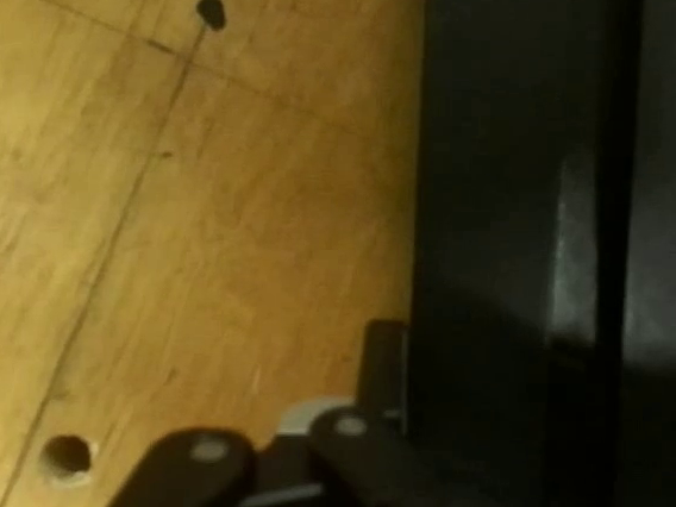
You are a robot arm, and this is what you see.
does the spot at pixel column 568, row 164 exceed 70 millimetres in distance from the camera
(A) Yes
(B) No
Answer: A
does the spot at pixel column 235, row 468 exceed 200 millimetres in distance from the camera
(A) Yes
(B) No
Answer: B
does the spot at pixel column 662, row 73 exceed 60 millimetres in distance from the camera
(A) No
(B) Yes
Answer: B
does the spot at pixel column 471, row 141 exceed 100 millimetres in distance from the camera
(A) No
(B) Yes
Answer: B
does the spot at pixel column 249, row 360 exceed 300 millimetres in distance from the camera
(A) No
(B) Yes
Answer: A
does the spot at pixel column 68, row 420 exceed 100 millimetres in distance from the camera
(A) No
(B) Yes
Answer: B
